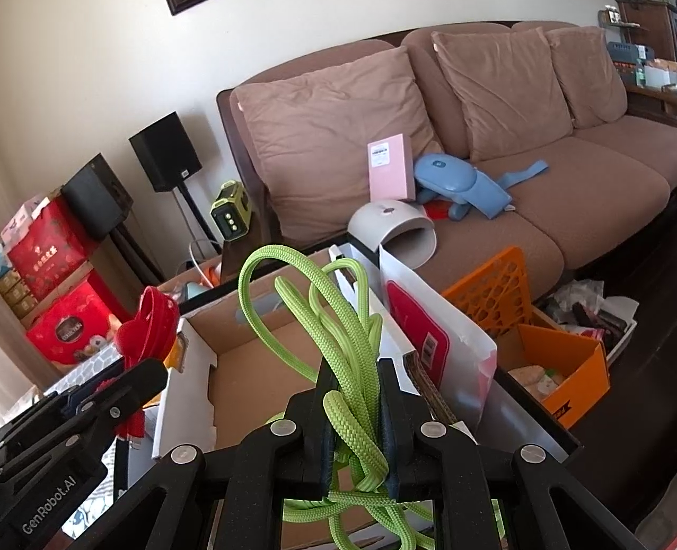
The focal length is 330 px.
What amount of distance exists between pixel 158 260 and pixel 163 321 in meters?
1.023

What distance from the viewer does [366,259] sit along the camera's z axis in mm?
328

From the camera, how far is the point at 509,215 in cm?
70.5

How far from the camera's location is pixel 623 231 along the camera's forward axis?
2.003 ft

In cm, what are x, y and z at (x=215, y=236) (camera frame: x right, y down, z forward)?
(-45.7, -14.3, 115.2)

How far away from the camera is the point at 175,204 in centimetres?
110.2

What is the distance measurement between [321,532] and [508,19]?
71.34 inches

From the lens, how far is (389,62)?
0.850 meters

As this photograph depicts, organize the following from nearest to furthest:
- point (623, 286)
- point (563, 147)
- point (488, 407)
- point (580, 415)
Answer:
point (488, 407), point (580, 415), point (623, 286), point (563, 147)

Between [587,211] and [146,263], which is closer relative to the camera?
[587,211]

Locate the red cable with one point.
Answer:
(149,322)

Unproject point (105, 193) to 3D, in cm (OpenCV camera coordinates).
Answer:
(-68.7, -24.0, 76.4)

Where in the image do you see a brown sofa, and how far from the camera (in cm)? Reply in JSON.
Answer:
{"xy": [549, 183], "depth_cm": 72.9}

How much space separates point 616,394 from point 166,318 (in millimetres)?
918

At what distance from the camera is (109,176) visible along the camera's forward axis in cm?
80.5

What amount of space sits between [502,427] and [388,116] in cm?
86.6

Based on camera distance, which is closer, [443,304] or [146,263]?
[443,304]

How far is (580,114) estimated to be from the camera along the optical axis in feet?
3.106

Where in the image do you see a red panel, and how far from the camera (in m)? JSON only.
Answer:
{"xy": [433, 337], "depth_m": 0.226}

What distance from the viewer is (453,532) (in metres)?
0.042
